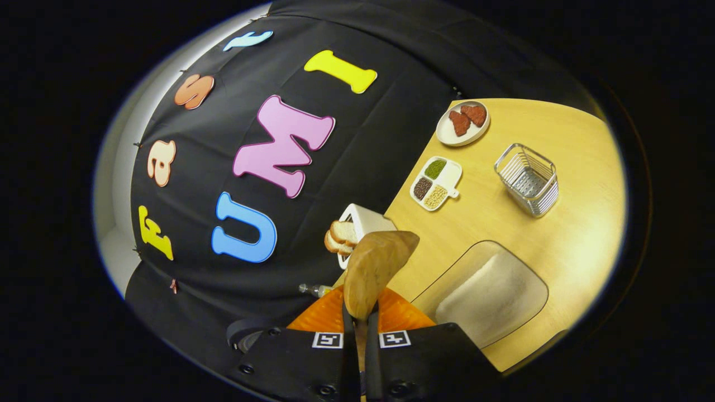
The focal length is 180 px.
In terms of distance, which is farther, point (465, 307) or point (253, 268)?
point (253, 268)

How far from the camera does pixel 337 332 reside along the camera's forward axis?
2.67 inches

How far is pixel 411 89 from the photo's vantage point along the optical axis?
609 mm

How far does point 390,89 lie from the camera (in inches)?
23.43

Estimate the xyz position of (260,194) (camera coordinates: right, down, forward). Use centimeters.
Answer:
(-37.9, -5.1, 62.8)

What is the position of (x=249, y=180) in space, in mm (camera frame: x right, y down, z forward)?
(-421, -112, 602)

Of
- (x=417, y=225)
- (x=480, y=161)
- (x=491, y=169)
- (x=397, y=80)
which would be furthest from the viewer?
(x=397, y=80)

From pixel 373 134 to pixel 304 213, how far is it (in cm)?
44.4

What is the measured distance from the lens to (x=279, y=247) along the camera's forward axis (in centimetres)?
70.1

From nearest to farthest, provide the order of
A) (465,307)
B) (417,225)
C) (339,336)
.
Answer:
(339,336) < (465,307) < (417,225)

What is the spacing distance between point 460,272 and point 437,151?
41.7 centimetres

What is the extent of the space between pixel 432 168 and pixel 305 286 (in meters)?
0.636

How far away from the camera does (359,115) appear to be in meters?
0.611

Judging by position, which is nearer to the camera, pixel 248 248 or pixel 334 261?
pixel 248 248

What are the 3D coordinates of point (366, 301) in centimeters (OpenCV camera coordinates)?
(0.5, 6.3, 9.1)

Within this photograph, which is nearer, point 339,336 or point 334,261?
point 339,336

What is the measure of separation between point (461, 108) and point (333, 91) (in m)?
0.472

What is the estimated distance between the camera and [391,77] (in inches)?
22.69

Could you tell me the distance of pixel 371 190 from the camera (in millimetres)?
715

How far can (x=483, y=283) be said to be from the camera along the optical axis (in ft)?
0.759

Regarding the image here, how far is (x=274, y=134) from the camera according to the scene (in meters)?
0.568

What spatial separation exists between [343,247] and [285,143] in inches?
18.49

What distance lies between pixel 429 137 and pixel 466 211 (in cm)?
50.0
